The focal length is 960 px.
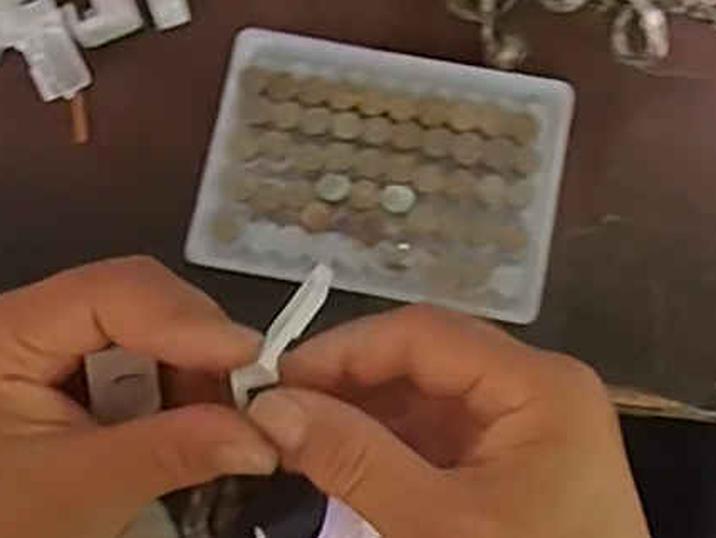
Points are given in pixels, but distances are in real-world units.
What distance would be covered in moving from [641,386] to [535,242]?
0.214 feet

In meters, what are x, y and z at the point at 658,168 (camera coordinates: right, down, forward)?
(0.117, -0.039, 0.368)

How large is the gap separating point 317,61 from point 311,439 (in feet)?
0.580

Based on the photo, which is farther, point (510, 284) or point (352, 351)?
point (510, 284)

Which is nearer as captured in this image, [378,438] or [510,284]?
[378,438]

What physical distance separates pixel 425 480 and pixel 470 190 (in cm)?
14.7

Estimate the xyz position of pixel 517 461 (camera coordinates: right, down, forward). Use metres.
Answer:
(0.039, 0.048, 0.236)

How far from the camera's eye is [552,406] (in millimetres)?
240

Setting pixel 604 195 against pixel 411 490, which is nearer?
pixel 411 490

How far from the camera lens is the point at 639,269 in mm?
360

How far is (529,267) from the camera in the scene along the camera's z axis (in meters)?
0.350

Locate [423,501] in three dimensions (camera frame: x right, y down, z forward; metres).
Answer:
(0.016, 0.057, 0.234)

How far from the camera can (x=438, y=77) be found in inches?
14.36

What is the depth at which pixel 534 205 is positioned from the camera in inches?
13.90

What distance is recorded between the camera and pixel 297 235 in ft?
1.169

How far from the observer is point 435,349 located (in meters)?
0.252

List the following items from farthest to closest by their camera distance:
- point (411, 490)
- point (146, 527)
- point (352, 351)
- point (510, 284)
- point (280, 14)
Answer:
point (146, 527)
point (280, 14)
point (510, 284)
point (352, 351)
point (411, 490)

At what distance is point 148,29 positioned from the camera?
1.269 feet

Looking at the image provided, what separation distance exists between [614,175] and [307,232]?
0.121 meters

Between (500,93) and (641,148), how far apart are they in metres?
0.060

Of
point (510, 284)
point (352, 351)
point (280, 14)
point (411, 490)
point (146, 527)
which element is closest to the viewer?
point (411, 490)

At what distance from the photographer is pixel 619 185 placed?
366mm

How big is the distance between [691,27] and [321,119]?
151 millimetres
